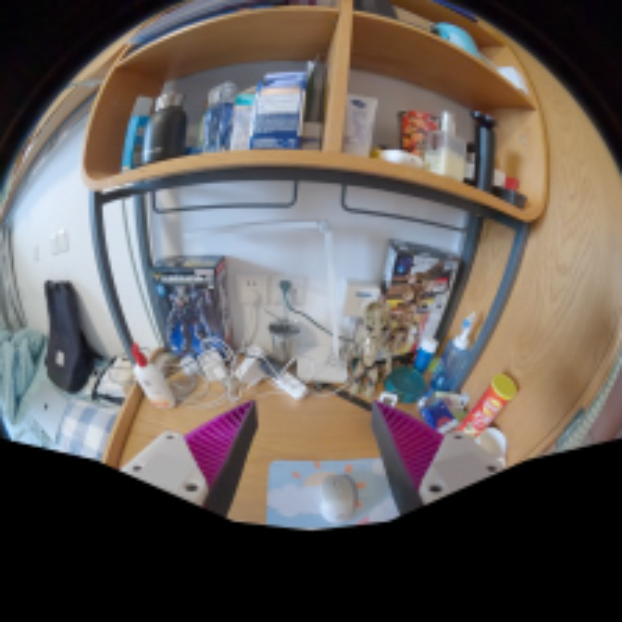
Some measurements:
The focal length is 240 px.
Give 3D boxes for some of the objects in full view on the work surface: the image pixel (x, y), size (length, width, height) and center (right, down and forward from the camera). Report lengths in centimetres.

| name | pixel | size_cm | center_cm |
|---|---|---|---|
| white bottle with red cap | [148, 376] | [8.2, 3.0, 17.1] | [-37.8, 18.0, 47.1] |
| white power strip | [256, 365] | [17.7, 6.1, 10.8] | [-9.3, 16.6, 58.7] |

